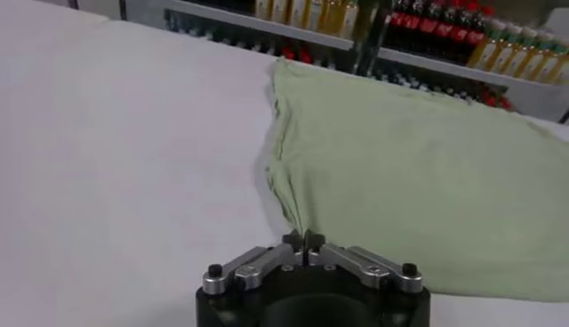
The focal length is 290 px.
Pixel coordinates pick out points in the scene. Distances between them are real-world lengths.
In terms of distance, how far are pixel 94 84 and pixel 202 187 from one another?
0.229 meters

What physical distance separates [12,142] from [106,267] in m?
0.170

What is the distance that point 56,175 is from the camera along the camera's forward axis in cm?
24.3

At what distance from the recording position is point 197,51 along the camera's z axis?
1.753 ft

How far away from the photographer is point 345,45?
1238 millimetres

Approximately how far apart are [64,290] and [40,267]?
0.025 metres

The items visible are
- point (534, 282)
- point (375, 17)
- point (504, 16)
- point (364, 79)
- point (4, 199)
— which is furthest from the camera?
point (504, 16)

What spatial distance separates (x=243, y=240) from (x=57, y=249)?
12.6 centimetres

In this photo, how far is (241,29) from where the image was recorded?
4.794 ft

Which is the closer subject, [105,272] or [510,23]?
[105,272]

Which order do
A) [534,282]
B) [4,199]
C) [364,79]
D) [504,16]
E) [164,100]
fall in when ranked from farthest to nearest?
[504,16] → [364,79] → [164,100] → [534,282] → [4,199]

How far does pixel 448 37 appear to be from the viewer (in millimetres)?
1247

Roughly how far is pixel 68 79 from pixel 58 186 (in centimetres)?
20.0

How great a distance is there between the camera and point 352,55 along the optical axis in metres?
1.256

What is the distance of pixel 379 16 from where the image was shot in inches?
43.53

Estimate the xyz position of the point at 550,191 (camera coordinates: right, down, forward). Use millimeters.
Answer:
(373, 33, 408)

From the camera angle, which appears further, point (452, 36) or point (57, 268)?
point (452, 36)

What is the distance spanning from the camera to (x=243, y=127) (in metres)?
0.365

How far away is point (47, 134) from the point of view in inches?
11.02

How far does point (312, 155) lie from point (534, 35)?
1.455 metres

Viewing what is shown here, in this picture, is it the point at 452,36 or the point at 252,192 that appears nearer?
the point at 252,192

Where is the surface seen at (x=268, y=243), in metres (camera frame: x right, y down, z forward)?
(-0.013, 0.061, 0.236)

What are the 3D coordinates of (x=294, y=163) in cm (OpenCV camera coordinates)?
(1.1, -0.6, 32.7)
